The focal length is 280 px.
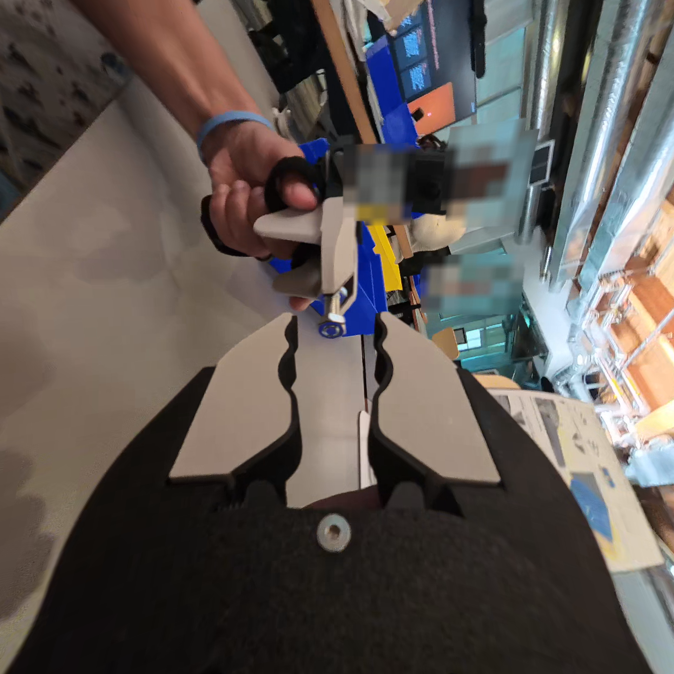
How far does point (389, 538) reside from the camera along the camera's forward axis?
0.159ft

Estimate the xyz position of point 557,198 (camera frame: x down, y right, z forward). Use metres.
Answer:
(-2.325, 3.701, 4.736)

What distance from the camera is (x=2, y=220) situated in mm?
157

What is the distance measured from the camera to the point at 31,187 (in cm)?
17.2

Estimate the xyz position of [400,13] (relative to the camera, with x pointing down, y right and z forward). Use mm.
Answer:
(-1005, 196, 878)

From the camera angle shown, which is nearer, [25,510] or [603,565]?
[603,565]

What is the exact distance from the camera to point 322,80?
11.979 feet

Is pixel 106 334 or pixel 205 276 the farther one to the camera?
pixel 205 276

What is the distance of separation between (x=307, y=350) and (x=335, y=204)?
0.311 metres

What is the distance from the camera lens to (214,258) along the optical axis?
0.302 metres

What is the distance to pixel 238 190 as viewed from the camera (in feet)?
0.662

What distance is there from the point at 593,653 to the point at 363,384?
2.038 ft

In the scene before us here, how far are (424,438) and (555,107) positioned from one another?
592.0cm

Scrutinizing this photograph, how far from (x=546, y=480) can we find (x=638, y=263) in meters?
5.366

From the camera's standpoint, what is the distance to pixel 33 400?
0.496ft

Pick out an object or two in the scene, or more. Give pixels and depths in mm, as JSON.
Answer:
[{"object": "light blue wristband", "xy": [229, 117], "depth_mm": 222}]

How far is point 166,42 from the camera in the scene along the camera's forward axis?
0.706 ft
